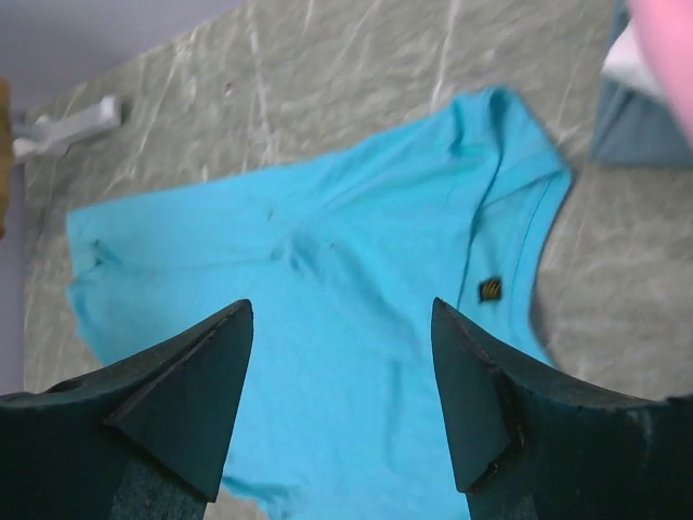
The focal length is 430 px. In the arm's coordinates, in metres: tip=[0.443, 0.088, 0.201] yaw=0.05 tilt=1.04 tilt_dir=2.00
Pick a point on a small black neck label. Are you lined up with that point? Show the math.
Small black neck label: at (489, 287)
Going straight down, the gripper lands at: (488, 295)
Error right in the picture: about 0.001 m
Error up in the picture: about 0.006 m
Picture right, in the arm's axes = (cos(yaw), sin(yaw)) = (cos(0.05), sin(0.05)) = (0.999, 0.050)
Picture up, in the arm's axes = (-sin(yaw), cos(yaw)) = (-0.050, 0.999)
Move = error right * picture right + error up * picture up = 0.001 * (0.999, 0.050) + 0.006 * (-0.050, 0.999) = (0.001, 0.006) m
Goal = tip + move = (0.443, 0.088) + (0.001, 0.006) = (0.444, 0.094) m
Distance to move = sqrt(0.001^2 + 0.006^2) = 0.006 m
Lined up (within 0.02 m)? 0.006 < 0.02, so yes
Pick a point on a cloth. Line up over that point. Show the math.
Cloth: at (342, 244)
Going straight down, the gripper lands at: (488, 295)
Error right in the picture: about -0.125 m
Error up in the picture: about 0.043 m
Picture right, in the arm's axes = (cos(yaw), sin(yaw)) = (cos(0.05), sin(0.05)) = (0.999, 0.050)
Picture up, in the arm's axes = (-sin(yaw), cos(yaw)) = (-0.050, 0.999)
Move = error right * picture right + error up * picture up = -0.125 * (0.999, 0.050) + 0.043 * (-0.050, 0.999) = (-0.127, 0.037) m
Goal = tip + move = (0.443, 0.088) + (-0.127, 0.037) = (0.316, 0.125) m
Distance to move = sqrt((-0.127)^2 + 0.037^2) = 0.132 m
Lined up to begin with (within 0.02 m)? 0.132 >= 0.02, so no
